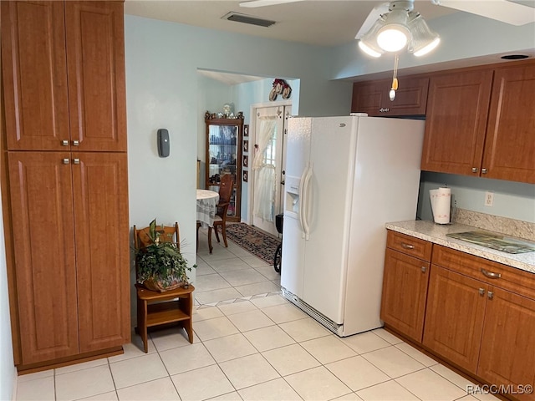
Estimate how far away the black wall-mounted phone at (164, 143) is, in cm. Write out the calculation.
Edge pixels: (163, 128), (164, 157)
Physical size across the line of sight ≈ 22.2 cm
Size in the image = √((164 − 163)² + (157 − 128)²) = 29 px
Focal length ≈ 400 px
Depth = focal length × physical size / size in the image = 400 × 22.2 / 29 = 306.2 cm
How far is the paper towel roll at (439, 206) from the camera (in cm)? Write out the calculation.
Edge pixels: (439, 187), (442, 224)
Physical size across the line of sight ≈ 29.2 cm
Size in the image = √((442 − 439)² + (224 − 187)²) = 37 px
Depth = focal length × physical size / size in the image = 400 × 29.2 / 37 = 315.7 cm
